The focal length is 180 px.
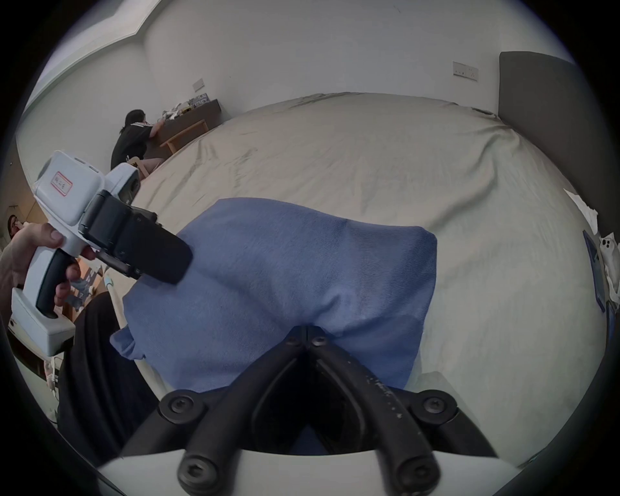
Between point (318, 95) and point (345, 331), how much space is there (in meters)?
1.371

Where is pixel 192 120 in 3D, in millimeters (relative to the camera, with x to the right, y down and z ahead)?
(-1016, -1103, 1105)

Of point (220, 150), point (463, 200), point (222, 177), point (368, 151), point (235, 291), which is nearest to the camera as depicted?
point (235, 291)

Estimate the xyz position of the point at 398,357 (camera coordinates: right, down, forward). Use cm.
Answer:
(5.4, 6.6, 9.0)

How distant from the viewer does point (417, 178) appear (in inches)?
7.96

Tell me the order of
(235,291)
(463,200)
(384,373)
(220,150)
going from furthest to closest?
(220,150), (463,200), (235,291), (384,373)

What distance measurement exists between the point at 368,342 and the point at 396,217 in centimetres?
12.4

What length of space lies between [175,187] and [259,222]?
41.1 cm

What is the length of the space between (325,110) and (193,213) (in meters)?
0.606

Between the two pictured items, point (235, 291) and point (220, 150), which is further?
point (220, 150)

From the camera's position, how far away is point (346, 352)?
2.93 inches

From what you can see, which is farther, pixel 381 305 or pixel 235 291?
pixel 235 291

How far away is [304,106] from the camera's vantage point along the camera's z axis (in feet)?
2.327

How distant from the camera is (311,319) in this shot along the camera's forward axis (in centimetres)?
10.8

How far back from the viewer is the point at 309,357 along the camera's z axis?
8.1cm

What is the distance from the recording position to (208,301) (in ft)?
0.403

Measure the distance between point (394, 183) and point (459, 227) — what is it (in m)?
0.096

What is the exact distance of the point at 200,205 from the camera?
10.61 inches

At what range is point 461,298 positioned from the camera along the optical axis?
10.8 cm

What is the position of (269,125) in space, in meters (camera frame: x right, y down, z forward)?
(-0.145, -0.440, 0.549)

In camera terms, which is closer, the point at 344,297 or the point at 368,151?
the point at 344,297

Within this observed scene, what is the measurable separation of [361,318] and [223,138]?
2.715ft

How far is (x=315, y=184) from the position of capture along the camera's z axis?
0.755 ft
